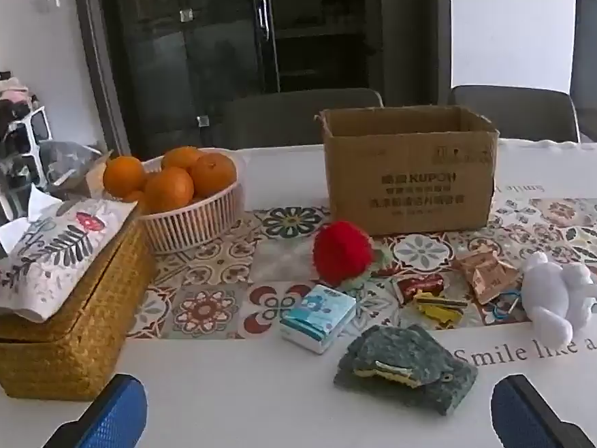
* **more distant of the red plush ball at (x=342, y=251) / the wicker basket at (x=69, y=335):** The red plush ball
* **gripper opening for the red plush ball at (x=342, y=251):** 7 cm
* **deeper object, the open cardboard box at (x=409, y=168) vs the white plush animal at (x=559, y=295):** The open cardboard box
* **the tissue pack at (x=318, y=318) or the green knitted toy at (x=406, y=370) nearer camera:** The green knitted toy
